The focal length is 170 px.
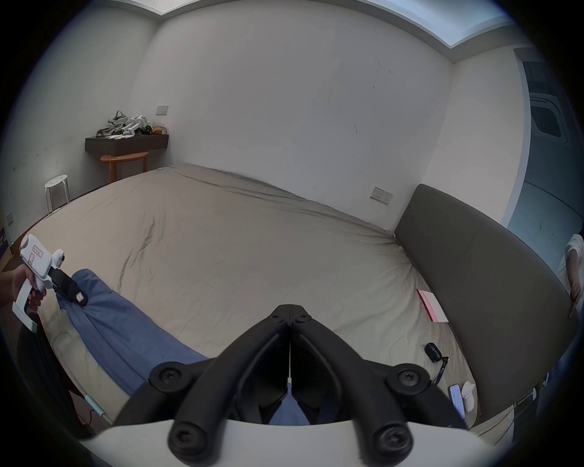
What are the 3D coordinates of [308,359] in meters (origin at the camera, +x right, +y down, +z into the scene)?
(0.008, 0.061, 0.069)

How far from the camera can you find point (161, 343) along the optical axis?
9.27 inches

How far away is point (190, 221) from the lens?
0.627m

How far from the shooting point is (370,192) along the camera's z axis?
1256 millimetres

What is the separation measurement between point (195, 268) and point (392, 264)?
3.112 feet

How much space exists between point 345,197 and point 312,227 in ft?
1.812

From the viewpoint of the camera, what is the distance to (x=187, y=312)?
0.328 meters

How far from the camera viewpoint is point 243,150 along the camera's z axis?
1.240m

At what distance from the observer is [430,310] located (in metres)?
0.573

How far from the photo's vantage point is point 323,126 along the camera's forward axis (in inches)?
42.84

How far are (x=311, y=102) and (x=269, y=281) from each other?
4.039ft

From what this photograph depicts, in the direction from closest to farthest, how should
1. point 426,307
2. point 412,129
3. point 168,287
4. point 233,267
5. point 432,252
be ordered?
point 168,287 → point 233,267 → point 426,307 → point 432,252 → point 412,129

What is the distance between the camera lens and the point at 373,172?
46.63 inches

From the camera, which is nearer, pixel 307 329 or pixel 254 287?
pixel 307 329

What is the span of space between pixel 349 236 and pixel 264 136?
3.138 feet

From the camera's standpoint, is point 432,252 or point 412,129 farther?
point 412,129

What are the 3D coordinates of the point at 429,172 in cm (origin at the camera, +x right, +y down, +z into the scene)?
(110.3, -49.1, 104.4)

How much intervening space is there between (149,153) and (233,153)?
1.081m

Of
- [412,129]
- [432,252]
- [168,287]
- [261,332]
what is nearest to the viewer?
[261,332]

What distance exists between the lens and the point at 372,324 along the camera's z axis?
46.0 cm

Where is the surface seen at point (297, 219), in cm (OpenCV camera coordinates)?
(2.8, -7.6, 94.5)

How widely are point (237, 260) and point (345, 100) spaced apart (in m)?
1.275

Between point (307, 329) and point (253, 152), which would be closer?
point (307, 329)
